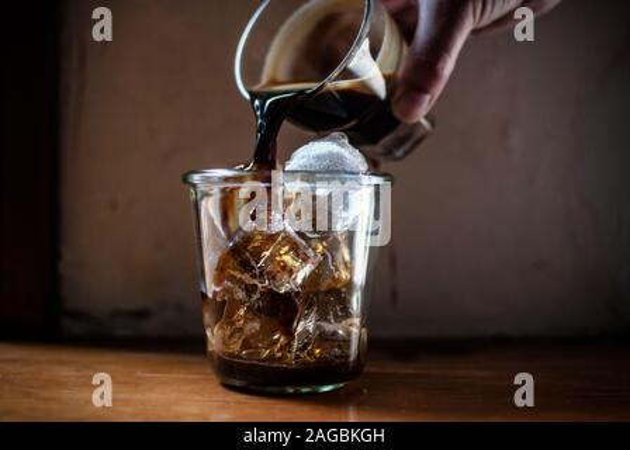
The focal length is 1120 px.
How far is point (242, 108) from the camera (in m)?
0.62
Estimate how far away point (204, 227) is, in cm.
47.5
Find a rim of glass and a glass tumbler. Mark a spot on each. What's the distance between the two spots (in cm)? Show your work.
Rim of glass: at (294, 175), depth ≈ 44.8 cm
Glass tumbler: at (286, 274), depth ≈ 45.4 cm
Offset across the image ≈ 4.0 cm
Depth offset = 45.4 − 44.8 = 0.6 cm
Straight-line distance = √(offset across the image² + depth offset²) = √(4.0² + 0.6²) = 4.0 cm
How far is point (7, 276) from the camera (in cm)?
59.6
